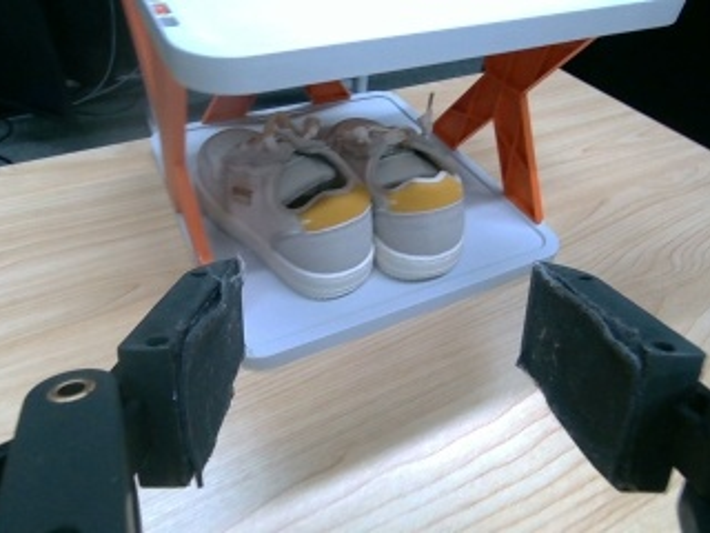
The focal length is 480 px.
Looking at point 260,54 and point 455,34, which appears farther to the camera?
point 455,34

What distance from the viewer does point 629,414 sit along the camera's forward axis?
7.2 cm

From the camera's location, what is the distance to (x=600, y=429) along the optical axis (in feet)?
0.26

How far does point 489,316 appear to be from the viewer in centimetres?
30.7

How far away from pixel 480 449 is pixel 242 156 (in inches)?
8.46

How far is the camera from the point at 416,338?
0.952 ft

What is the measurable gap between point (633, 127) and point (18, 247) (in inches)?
21.94

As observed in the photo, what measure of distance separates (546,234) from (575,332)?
28.4cm

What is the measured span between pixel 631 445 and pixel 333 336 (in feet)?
0.69

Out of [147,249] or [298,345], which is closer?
[298,345]

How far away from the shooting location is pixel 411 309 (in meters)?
0.30

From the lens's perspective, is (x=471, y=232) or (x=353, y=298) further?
(x=471, y=232)

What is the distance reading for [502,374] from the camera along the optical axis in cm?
27.7

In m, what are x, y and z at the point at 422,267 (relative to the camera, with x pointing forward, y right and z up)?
(0.298, 0.041, -0.001)

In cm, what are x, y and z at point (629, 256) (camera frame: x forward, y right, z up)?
(35.6, 19.9, 0.7)

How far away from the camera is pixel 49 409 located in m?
0.06

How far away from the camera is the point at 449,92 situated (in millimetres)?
528
